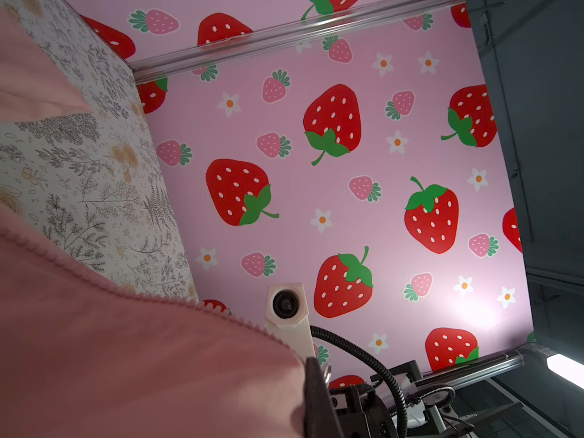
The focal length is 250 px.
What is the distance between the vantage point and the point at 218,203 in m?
0.690

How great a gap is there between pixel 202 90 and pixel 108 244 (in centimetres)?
48.1

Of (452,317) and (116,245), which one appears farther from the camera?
(452,317)

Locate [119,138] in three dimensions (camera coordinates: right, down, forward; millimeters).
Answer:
(-323, -141, 487)

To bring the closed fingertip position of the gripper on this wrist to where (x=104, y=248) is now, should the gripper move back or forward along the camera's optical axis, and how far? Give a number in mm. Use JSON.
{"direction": "forward", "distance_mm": 271}

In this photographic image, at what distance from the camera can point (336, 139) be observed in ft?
2.292

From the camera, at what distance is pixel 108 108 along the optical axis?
0.480m

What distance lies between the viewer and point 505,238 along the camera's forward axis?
707 millimetres

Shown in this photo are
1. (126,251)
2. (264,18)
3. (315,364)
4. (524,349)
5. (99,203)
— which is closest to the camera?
(315,364)

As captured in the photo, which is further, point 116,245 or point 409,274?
point 409,274

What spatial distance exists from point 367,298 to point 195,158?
0.611 metres

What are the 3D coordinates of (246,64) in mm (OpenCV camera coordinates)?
(-124, -394, 696)

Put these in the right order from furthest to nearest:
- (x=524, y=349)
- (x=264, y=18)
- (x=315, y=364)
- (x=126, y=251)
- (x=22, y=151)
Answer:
(x=524, y=349), (x=264, y=18), (x=126, y=251), (x=22, y=151), (x=315, y=364)

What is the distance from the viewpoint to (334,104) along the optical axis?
0.700 m

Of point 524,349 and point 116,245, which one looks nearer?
point 116,245

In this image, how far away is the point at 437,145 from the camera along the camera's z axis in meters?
0.704

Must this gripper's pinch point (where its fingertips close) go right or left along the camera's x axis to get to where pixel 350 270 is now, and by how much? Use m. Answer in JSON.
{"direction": "right", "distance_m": 0.167}

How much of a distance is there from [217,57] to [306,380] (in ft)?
2.540

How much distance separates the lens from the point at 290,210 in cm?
69.4

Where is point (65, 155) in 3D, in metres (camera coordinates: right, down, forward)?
(-0.300, -0.079, 0.346)

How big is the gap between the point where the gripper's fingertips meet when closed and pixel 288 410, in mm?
21

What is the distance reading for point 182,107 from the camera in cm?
69.2

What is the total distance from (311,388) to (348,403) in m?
0.154

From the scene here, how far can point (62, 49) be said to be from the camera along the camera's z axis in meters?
0.404

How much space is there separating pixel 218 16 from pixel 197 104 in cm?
19.7

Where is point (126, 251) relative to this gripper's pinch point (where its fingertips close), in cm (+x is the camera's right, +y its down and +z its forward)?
(-27.0, -0.5, 31.7)
